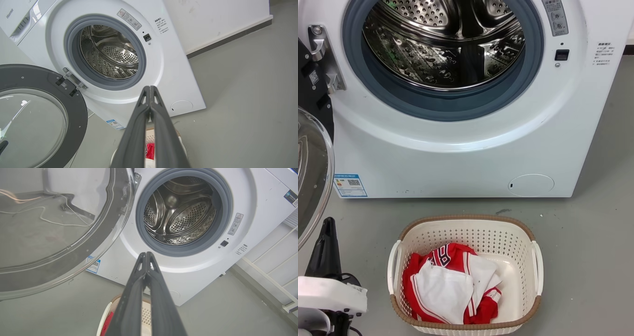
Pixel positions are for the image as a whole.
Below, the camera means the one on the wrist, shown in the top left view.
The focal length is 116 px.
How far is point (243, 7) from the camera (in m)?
0.780
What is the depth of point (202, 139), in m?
0.533
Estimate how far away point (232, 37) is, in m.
0.915
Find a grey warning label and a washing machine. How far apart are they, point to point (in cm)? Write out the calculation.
Grey warning label: pixel (129, 19), depth ≈ 37.9 cm
Washing machine: pixel (179, 77), depth ≈ 48.3 cm
Difference across the image ≈ 26.6 cm
Depth difference = 48.3 - 37.9 = 10.4 cm
Distance = √(difference across the image² + depth difference²) = √(26.6² + 10.4²) = 28.6 cm
